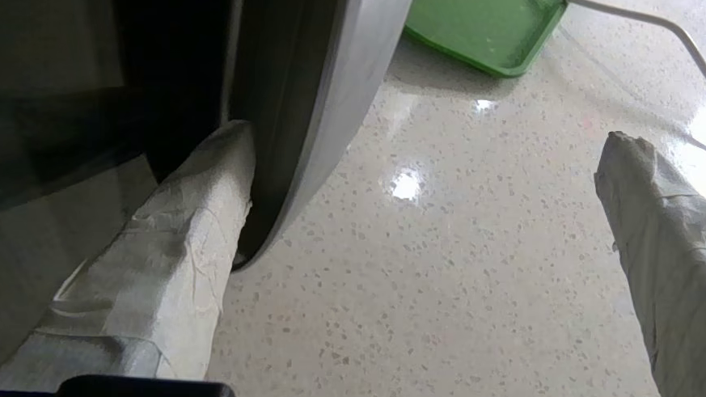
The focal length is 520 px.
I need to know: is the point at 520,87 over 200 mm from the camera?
Yes
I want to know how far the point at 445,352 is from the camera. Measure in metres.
Around 0.259 m
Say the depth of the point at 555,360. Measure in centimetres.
Around 27.4 cm
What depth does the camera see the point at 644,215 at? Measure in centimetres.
Around 10.1 cm
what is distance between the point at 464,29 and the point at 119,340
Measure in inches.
Around 14.5 in
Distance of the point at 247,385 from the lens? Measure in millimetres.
Around 227 mm
